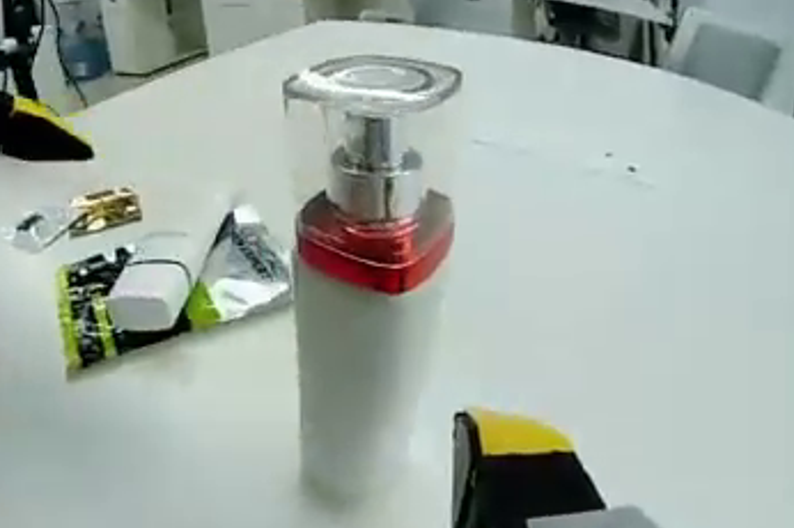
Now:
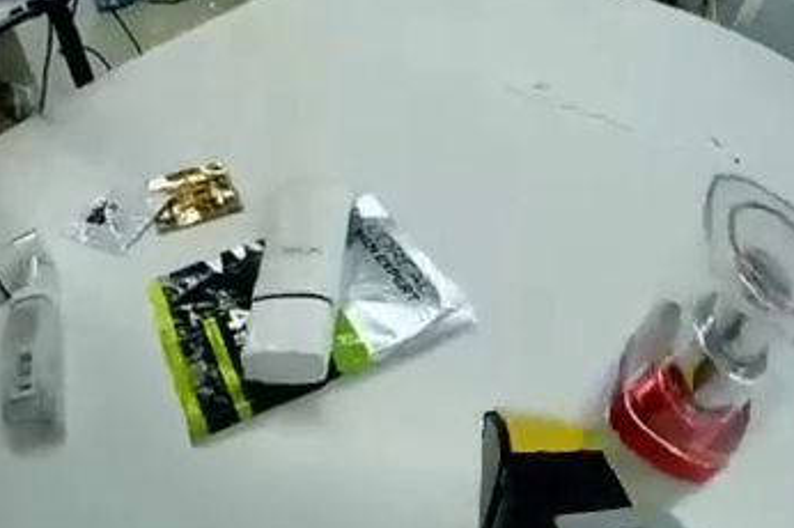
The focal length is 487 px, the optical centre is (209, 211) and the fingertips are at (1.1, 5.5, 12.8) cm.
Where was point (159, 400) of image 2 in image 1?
[49, 351]
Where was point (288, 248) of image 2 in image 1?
[162, 232]
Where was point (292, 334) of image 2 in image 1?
[146, 285]
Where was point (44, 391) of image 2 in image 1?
out of view
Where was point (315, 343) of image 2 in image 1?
[164, 294]
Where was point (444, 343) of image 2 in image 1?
[286, 310]
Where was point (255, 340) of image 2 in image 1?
[118, 291]
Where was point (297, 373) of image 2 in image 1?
[149, 319]
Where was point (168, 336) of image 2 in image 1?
[64, 306]
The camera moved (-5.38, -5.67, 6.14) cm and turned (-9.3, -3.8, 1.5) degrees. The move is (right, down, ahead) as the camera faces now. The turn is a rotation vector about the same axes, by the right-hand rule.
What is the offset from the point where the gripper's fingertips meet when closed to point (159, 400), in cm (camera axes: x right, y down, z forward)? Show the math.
In image 1: (49, 351)
Lens distortion: small
With the camera's turn undone = (49, 351) rotated by (9.3, 3.8, -1.5) degrees = (91, 270)
Parallax in y = 270 - 400 = -130 px
Pixels from centre = 270 - 211 = 59 px
Depth = (focal length * move down - pixels from centre * move ahead) / parallax = (487 * (-5.67) - 59 * 6.14) / (-130) = (-2761.29 - 362.26) / (-130) = -3123.55 / (-130) = 24.0 cm
Right of the camera ~ -2.6 cm
Down from the camera ~ 9.9 cm
From the fingertips = (right, down, depth) - fingertips = (-2.6, 9.9, 24.0) - (1.1, 5.5, 12.8) = (-3.7, 4.4, 11.2) cm
Is that point where the fingertips would close? no
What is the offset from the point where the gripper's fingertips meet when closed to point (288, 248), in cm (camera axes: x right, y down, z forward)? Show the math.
In image 1: (162, 232)
Lens distortion: small
With the camera's turn undone = (162, 232) rotated by (9.3, 3.8, -1.5) degrees = (194, 154)
Parallax in x = 194 - 288 = -94 px
Pixels from centre = 194 - 209 = -15 px
Depth = (focal length * move right - pixels from centre * move ahead) / parallax = (487 * (-5.38) - (-15) * 6.14) / (-94) = (-2620.06 - (-92.1)) / (-94) = -2527.96 / (-94) = 26.9 cm
Right of the camera = (x - centre x) * depth / focal length = (288 - 209) * 26.9 / 487 = 4.4 cm
Down from the camera = (y - centre y) * depth / focal length = (248 - 211) * 26.9 / 487 = 2.0 cm
From the fingertips = (right, down, depth) - fingertips = (4.4, 2.0, 26.9) - (1.1, 5.5, 12.8) = (3.3, -3.5, 14.1) cm
Is that point where the fingertips would close? no
